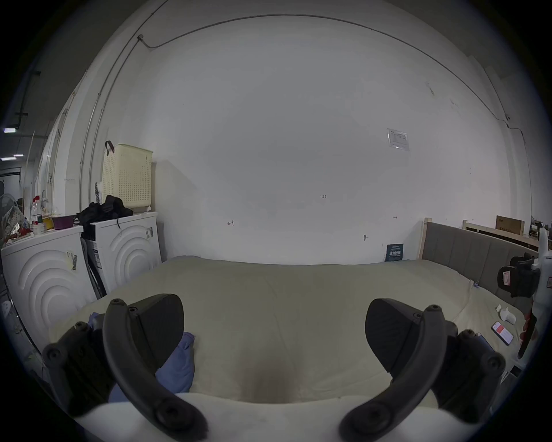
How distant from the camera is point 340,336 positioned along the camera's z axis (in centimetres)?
42.8

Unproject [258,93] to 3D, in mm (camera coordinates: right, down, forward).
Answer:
(-141, -993, 1003)

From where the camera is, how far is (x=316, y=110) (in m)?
1.005

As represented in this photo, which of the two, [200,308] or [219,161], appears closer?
[200,308]

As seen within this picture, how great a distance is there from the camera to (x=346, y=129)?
3.330ft

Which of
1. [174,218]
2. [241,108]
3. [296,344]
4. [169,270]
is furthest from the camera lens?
[174,218]

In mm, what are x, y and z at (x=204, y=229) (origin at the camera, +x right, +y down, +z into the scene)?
(-553, 62, 1175)

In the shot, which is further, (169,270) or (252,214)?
(252,214)

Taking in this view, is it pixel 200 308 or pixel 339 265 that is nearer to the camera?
pixel 200 308

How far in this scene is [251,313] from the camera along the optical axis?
0.560 metres

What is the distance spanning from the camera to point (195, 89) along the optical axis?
100.8cm

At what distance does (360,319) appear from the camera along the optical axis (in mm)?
495

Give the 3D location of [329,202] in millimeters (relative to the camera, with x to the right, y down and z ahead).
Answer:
(371, -136, 1096)

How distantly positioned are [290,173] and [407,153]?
3.406 feet

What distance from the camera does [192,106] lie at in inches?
40.75

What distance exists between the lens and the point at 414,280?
2.310ft

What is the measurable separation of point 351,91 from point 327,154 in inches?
25.33

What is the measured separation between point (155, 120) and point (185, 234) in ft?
3.733

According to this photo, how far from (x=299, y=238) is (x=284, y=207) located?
0.245m

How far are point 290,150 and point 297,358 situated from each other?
1129 mm

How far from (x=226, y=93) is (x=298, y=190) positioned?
996 mm

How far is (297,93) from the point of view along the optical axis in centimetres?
98.9

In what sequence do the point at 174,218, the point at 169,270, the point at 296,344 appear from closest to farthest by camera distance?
the point at 296,344 < the point at 169,270 < the point at 174,218
